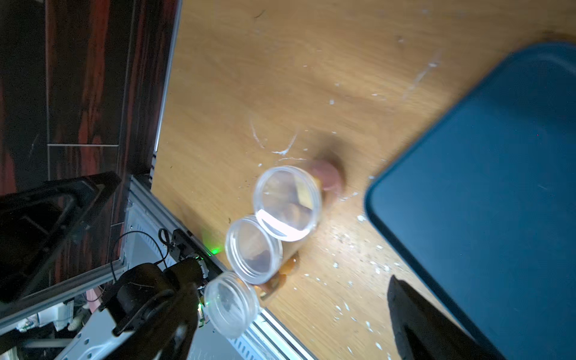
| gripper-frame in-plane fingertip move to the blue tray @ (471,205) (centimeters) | right 18.5 / down 2.9 |
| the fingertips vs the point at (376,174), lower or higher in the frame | lower |
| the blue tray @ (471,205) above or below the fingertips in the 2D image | above |
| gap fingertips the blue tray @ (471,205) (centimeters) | 22.0 |
